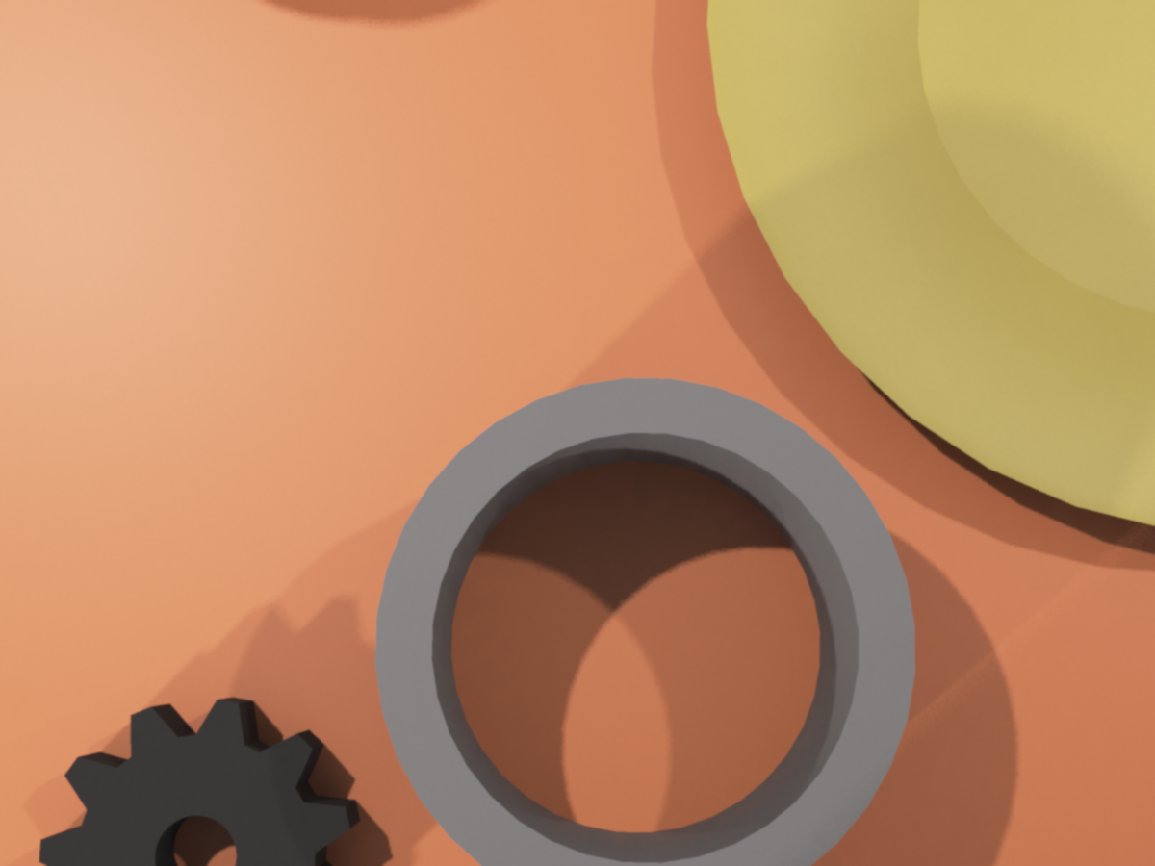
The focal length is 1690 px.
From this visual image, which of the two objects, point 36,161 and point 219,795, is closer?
point 219,795

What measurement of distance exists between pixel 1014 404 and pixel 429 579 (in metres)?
0.125

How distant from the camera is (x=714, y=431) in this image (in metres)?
0.305

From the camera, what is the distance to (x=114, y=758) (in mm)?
341

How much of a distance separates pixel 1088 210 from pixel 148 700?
22.0 cm

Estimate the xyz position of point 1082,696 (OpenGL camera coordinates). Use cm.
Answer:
(10.4, -5.4, -34.7)

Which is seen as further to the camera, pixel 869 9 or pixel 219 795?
pixel 869 9

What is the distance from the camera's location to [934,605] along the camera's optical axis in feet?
1.145

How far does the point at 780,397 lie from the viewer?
1.163ft

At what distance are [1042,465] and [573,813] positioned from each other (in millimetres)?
118

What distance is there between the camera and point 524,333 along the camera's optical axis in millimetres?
356

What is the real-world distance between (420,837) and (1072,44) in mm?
215

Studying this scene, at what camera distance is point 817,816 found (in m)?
0.297

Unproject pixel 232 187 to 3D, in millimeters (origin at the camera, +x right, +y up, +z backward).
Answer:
(-73, 52, -360)

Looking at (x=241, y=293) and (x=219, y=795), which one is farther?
(x=241, y=293)

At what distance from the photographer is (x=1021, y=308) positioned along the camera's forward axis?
0.348 m

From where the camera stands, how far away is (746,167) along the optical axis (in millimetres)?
344

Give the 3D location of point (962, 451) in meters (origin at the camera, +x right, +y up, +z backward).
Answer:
(0.080, -0.004, -0.353)

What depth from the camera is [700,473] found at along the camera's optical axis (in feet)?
1.156

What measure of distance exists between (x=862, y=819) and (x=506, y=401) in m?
0.113

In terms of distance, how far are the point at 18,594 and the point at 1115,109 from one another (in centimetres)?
25.1
